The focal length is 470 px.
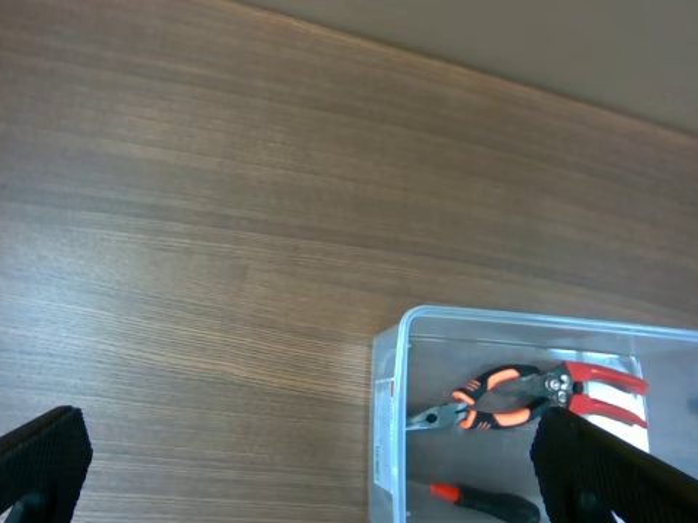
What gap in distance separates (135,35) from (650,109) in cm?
58.9

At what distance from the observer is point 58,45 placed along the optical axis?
0.429 metres

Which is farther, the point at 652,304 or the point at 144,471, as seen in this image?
the point at 652,304

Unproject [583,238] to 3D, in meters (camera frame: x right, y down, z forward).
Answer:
(0.252, -0.024, 0.526)

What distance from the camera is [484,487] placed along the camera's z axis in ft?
1.403

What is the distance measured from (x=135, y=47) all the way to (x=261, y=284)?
0.267 meters

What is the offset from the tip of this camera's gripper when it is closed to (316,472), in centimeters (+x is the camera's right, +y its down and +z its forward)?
(-2.0, 14.3, 29.8)

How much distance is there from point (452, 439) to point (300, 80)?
38.1 centimetres

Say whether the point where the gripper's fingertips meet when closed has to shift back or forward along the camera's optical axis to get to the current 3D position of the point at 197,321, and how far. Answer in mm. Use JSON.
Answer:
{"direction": "forward", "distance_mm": 303}

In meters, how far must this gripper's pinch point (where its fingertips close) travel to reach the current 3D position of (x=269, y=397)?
0.320

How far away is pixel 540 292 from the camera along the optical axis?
1.623 ft

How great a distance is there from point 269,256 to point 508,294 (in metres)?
0.241

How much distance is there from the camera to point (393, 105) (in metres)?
0.508

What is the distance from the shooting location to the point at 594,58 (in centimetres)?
52.1

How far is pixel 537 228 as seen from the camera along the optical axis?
51.4 cm

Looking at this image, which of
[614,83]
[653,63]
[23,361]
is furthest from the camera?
[614,83]

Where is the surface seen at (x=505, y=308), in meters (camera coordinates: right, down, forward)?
(0.154, 0.047, 0.479)

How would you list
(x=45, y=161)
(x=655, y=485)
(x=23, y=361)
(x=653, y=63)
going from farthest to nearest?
(x=653, y=63) > (x=45, y=161) > (x=23, y=361) > (x=655, y=485)

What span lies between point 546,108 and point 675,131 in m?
0.178

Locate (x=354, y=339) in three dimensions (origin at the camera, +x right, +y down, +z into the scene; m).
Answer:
(0.004, 0.071, 0.431)

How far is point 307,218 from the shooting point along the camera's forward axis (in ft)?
1.475

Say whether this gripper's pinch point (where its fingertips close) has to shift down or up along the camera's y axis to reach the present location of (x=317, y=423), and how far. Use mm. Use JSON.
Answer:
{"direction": "down", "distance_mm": 105}

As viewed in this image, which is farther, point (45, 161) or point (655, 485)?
point (45, 161)

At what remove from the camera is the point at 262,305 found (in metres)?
0.416

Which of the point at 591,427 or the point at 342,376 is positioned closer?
the point at 591,427

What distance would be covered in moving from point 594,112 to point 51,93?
58.6cm

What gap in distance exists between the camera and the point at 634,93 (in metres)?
0.564
